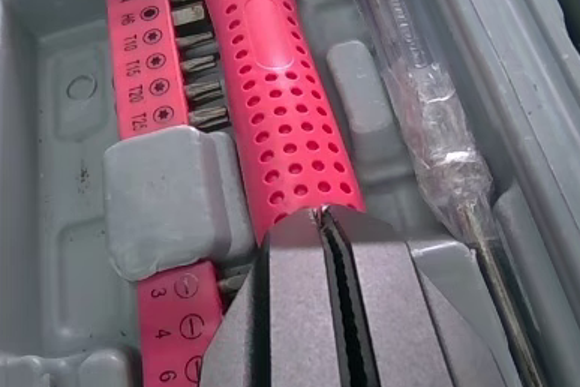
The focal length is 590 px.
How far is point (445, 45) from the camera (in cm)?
13.2
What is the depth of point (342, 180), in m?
0.118
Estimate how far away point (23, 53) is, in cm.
15.3
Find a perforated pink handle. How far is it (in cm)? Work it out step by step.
Position in the image: (295, 162)
Endpoints: (228, 95), (315, 67)
Span in the image = sqrt((315 - 228)^2 + (95 - 67)^2) = 91 px
Physical span: about 2.0 cm
Distance from the camera = focal length * physical span / span in the image = 590 * 2.0 / 91 = 13.0 cm
